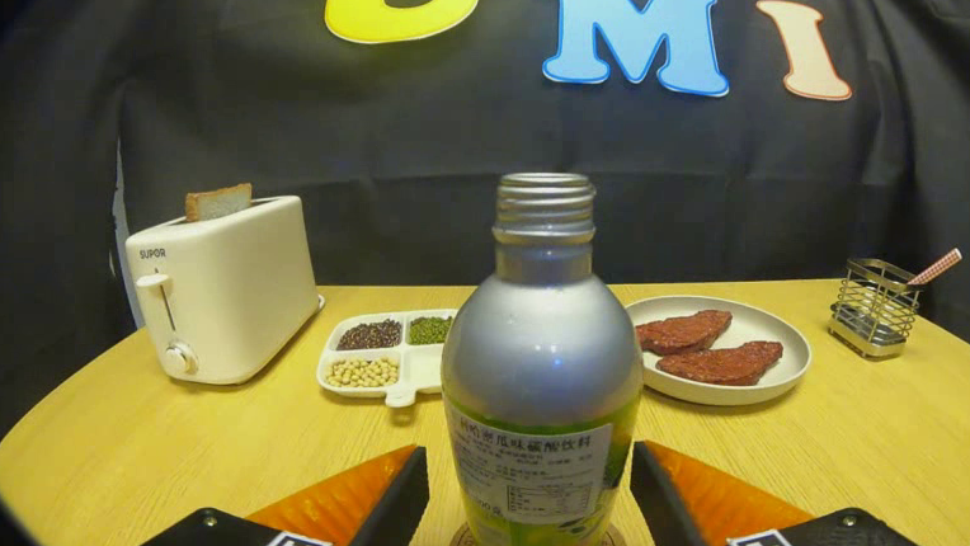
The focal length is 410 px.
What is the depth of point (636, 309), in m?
0.461
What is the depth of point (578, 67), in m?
0.573
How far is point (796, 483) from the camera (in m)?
0.197
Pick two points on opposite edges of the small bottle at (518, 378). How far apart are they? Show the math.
Real span ~ 5.4 cm
Edges: (442, 378), (641, 378)
Span in the image = 641 - 442 = 199 px
